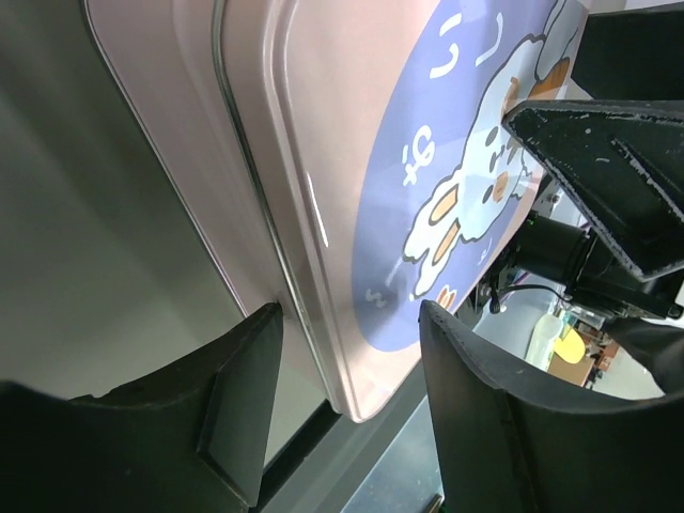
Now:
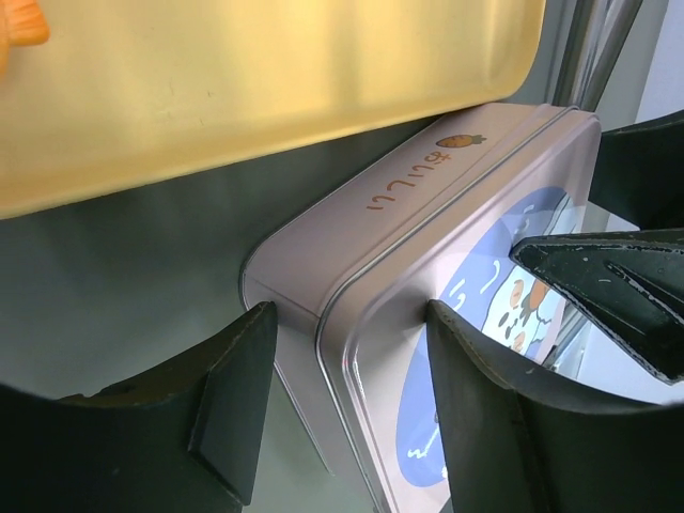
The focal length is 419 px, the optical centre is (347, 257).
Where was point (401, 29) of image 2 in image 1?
out of view
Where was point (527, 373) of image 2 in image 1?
on the gripper
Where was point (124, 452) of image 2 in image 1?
on the gripper
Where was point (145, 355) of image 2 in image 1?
out of view
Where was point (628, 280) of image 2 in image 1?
moved
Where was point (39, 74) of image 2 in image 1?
out of view
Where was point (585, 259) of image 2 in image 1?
moved
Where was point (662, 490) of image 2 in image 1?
on the gripper
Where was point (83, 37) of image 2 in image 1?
out of view
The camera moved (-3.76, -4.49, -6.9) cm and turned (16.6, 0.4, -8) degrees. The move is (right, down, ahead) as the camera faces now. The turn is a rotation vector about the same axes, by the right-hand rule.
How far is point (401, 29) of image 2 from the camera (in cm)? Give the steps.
Match in image 1: out of view, so can't triangulate
Depth ≈ 18.0 cm
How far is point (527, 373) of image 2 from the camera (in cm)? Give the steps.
Match in image 1: it moves with the camera, so can't triangulate
Depth ≈ 8.2 cm
